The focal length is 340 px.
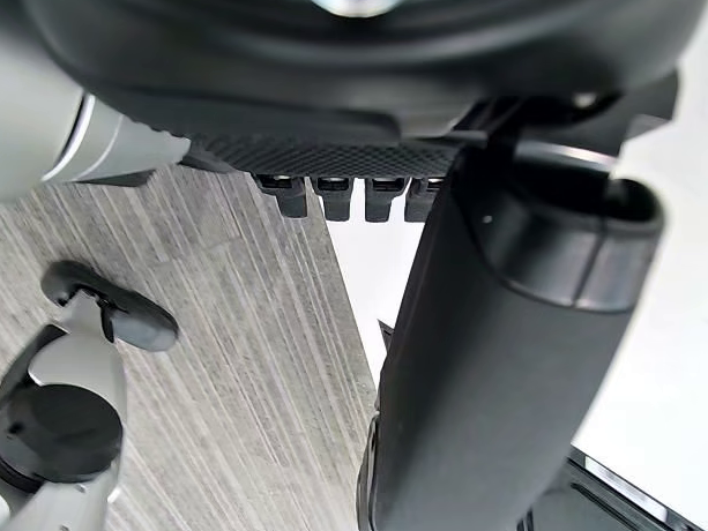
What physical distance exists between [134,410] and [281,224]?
38.8 centimetres

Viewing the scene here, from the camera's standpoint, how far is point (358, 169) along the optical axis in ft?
0.264

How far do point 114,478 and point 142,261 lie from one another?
0.340 m

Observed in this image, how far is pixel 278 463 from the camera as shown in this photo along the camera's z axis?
69.3 cm

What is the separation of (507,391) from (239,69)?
0.053 metres

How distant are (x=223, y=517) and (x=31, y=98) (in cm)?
80.1

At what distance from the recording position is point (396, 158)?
0.231 feet

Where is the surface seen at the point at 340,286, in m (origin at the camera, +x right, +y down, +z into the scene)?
(-0.026, 0.044, 0.673)

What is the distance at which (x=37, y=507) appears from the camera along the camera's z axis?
8.30 inches

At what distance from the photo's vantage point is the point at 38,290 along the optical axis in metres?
0.486

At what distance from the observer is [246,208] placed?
1.891 feet

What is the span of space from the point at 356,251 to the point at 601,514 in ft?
1.374

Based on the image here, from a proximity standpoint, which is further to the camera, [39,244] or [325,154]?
[39,244]

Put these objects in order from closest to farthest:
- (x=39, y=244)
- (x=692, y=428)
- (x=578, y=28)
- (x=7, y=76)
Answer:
(x=578, y=28) < (x=7, y=76) < (x=692, y=428) < (x=39, y=244)

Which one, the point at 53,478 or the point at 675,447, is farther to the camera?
the point at 53,478

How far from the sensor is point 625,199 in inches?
1.53

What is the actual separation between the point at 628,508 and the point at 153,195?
64.8 centimetres

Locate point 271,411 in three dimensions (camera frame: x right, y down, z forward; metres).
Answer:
(-0.159, 0.288, 0.665)

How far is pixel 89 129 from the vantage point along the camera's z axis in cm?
13.7

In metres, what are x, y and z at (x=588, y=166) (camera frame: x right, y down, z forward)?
(0.029, -0.012, 0.042)

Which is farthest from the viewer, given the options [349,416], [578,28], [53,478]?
[349,416]

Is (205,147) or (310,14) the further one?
(205,147)

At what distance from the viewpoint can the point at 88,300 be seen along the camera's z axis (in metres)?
0.464
